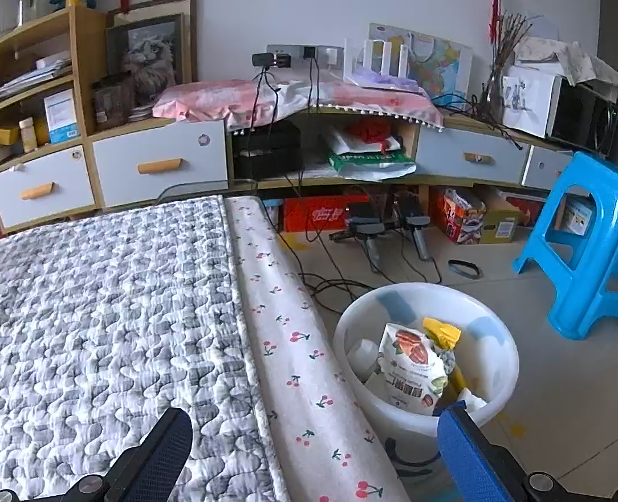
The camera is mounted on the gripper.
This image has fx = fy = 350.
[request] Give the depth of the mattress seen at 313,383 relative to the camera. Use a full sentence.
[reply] The distance from the camera to the mattress seen at 313,383 is 25.9 cm.
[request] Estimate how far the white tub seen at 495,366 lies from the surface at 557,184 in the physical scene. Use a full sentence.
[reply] Measured in 3D, the distance from the surface at 557,184 to the white tub seen at 495,366 is 81.2 cm.
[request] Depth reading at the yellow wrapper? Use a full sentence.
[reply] The camera sees the yellow wrapper at a depth of 34.7 cm.
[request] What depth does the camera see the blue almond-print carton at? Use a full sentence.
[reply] I can't spot any blue almond-print carton.
